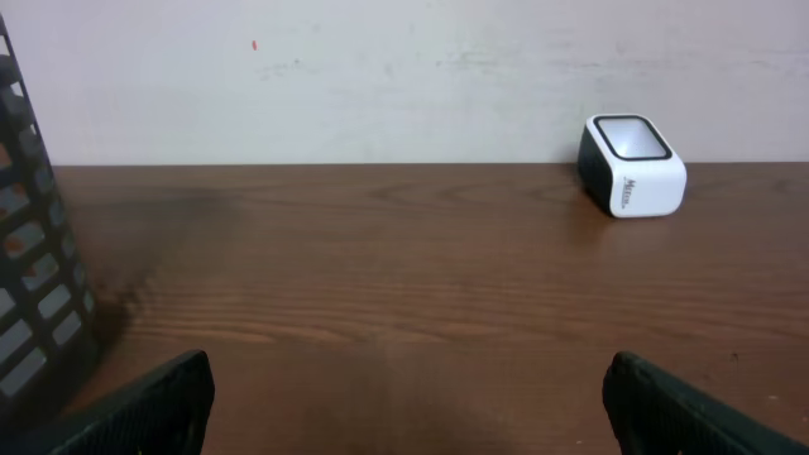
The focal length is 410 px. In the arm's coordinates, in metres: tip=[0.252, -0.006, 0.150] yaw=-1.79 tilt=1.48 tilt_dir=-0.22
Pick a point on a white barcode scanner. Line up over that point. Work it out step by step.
White barcode scanner: at (630, 164)
Spot straight below the gripper: below the picture
Offset right in the picture ≈ 0.246 m
Offset up in the picture ≈ 0.358 m
Picture right, in the arm's axes = (cos(yaw), sin(yaw)) = (cos(-1.79), sin(-1.79)) = (-0.217, -0.976)
Picture up, in the arm's axes = (-sin(yaw), cos(yaw)) = (0.976, -0.217)
Move = offset right * picture right + offset up * picture up = 0.246 * (-0.217, -0.976) + 0.358 * (0.976, -0.217) = (0.296, -0.318) m
New position = tip + move = (0.252, -0.006) + (0.296, -0.318) = (0.548, -0.324) m
Distance to move = sqrt(0.296^2 + (-0.318)^2) = 0.434 m
Already lined up (within 0.02 m)? 0.434 >= 0.02, so no
